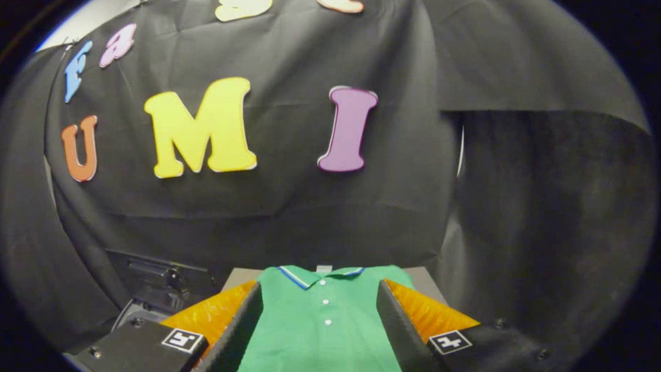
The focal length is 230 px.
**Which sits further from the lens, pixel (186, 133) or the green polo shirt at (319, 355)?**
pixel (186, 133)

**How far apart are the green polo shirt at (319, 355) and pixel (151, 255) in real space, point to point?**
~93.9 cm

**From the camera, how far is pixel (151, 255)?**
~73.9 cm

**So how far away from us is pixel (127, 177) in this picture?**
~60.7 cm

